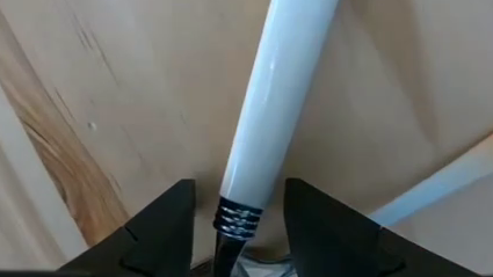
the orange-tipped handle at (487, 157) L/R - Right.
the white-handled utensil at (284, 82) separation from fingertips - 1.5 inches.
